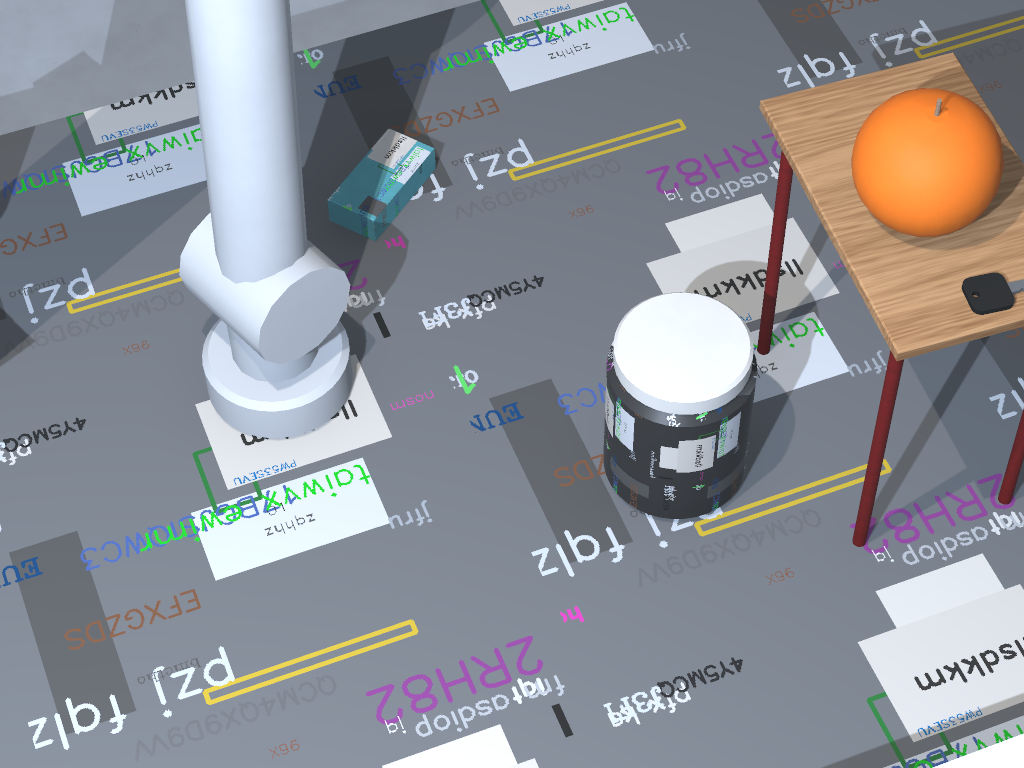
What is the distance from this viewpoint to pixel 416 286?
142.5cm

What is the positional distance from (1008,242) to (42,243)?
2.049ft

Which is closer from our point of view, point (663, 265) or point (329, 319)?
point (329, 319)

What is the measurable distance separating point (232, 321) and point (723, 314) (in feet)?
0.91

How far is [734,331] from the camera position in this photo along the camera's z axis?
1.25 m

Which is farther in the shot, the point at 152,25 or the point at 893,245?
the point at 152,25

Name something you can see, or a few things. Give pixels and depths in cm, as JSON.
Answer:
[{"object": "key", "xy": [990, 293], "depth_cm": 114.7}]

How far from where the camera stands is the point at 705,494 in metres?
1.29

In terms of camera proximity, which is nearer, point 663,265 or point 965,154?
point 965,154

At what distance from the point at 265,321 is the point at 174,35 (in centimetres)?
159.5

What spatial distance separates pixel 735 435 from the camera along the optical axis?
1265mm

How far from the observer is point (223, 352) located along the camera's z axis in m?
1.35

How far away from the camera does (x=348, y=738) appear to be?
4.050ft

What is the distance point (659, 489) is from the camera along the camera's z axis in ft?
4.23

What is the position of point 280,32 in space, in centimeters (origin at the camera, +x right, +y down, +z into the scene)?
(-11.6, -17.7, 113.5)

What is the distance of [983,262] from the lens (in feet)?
3.82

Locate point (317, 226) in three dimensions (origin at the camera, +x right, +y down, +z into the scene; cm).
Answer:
(-12.5, -10.2, 145.6)

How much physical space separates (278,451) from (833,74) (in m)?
0.47
